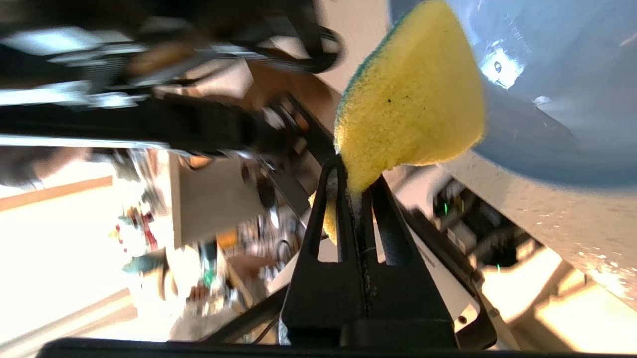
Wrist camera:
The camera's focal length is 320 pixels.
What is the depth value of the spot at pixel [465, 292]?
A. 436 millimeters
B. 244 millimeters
A

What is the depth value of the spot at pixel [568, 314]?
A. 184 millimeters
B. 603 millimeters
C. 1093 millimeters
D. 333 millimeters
C

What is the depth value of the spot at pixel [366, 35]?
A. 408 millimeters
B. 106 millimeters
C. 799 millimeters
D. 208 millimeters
A

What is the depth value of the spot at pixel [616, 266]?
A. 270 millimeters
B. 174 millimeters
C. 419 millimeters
A

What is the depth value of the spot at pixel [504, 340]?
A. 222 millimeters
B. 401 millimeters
B

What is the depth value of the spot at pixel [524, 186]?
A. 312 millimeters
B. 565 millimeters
A

